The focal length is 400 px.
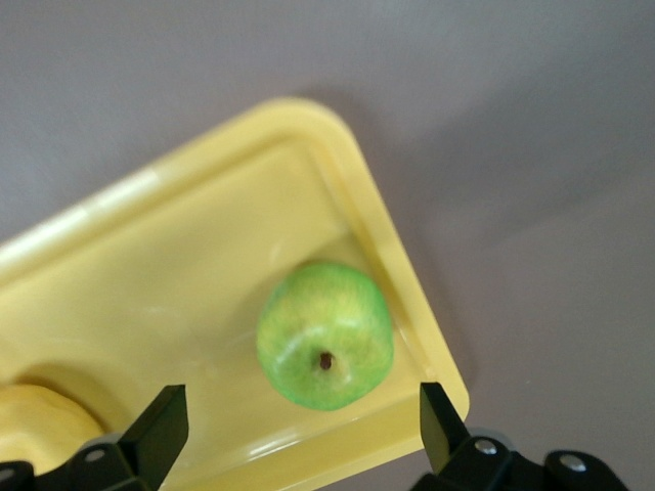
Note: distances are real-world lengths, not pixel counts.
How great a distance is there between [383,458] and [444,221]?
197mm

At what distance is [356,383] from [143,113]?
19.5 centimetres

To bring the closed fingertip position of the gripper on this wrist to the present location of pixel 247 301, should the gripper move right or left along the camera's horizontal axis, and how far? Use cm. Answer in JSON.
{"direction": "left", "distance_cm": 4.6}

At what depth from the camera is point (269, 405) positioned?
0.314 meters

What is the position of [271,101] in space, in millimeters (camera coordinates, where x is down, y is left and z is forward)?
(-82, 33, 223)

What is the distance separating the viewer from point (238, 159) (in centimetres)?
21.9

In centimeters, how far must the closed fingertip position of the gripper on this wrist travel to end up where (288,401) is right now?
16.4

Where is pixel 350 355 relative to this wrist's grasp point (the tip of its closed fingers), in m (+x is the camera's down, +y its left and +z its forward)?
(0.000, -0.022, 0.054)

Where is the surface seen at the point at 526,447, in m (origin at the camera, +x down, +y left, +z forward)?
(0.182, -0.178, 0.355)

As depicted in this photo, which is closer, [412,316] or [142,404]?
[412,316]

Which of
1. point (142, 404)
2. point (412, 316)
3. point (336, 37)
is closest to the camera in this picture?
point (336, 37)

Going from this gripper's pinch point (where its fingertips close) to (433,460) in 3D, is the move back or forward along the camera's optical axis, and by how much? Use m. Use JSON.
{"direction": "back", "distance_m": 0.034}

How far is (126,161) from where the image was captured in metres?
0.233

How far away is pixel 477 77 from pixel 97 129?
21.8 cm

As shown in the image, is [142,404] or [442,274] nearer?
[442,274]

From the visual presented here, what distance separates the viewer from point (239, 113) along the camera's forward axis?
0.736 ft

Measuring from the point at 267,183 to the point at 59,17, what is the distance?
5.24 inches

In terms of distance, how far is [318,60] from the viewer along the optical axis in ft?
0.706

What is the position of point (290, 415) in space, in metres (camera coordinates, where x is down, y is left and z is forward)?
(0.137, 0.032, 0.321)

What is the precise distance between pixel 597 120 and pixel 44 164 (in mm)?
330

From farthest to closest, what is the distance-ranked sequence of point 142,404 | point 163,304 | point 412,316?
1. point 142,404
2. point 163,304
3. point 412,316

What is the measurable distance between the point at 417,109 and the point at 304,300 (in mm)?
128

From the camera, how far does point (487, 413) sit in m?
0.334

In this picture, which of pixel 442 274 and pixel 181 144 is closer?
pixel 181 144

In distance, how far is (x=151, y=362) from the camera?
0.951 ft

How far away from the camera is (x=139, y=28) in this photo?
20.4cm

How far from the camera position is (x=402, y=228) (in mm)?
258
